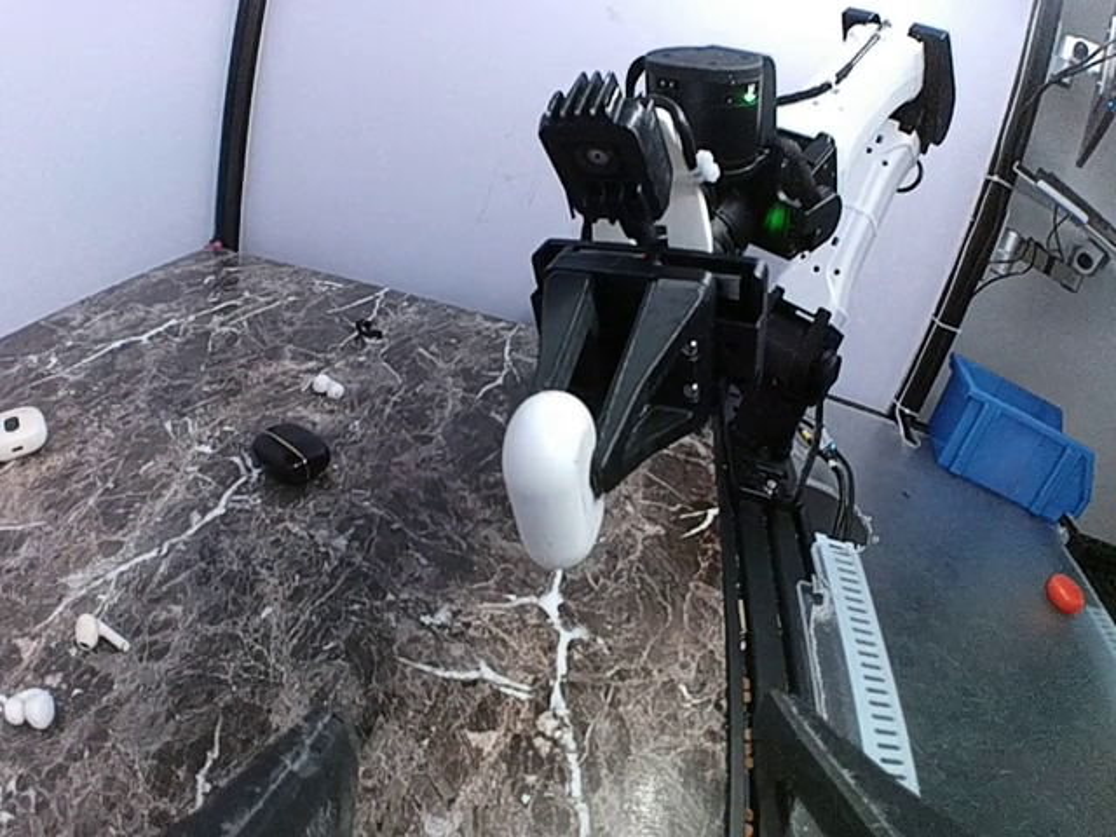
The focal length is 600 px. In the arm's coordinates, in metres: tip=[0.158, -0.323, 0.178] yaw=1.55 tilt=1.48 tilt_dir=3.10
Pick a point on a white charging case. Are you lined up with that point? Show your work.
White charging case: pixel (21, 426)
Where the gripper would land if lowered straight down: below the picture
Error right in the picture: about -0.353 m
Error up in the picture: about 0.215 m
Picture right, in the arm's axes = (cos(yaw), sin(yaw)) = (cos(1.55), sin(1.55)) = (0.021, 1.000)
Picture up, in the arm's axes = (-sin(yaw), cos(yaw)) = (-1.000, 0.021)
Move = error right * picture right + error up * picture up = -0.353 * (0.021, 1.000) + 0.215 * (-1.000, 0.021) = (-0.222, -0.348) m
Goal = tip + move = (0.158, -0.323) + (-0.222, -0.348) = (-0.064, -0.671) m
Distance to move = sqrt((-0.222)^2 + (-0.348)^2) = 0.413 m
Lined up (within 0.02 m)? 0.413 >= 0.02, so no
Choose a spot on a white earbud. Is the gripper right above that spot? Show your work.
White earbud: pixel (91, 628)
Where the gripper would land if lowered straight down: below the picture
Error right in the picture: about -0.203 m
Error up in the picture: about 0.094 m
Picture right, in the arm's axes = (cos(yaw), sin(yaw)) = (cos(1.55), sin(1.55)) = (0.021, 1.000)
Picture up, in the arm's axes = (-sin(yaw), cos(yaw)) = (-1.000, 0.021)
Move = error right * picture right + error up * picture up = -0.203 * (0.021, 1.000) + 0.094 * (-1.000, 0.021) = (-0.098, -0.201) m
Goal = tip + move = (0.158, -0.323) + (-0.098, -0.201) = (0.060, -0.524) m
Distance to move = sqrt((-0.098)^2 + (-0.201)^2) = 0.224 m
Lined up (within 0.02 m)? 0.224 >= 0.02, so no
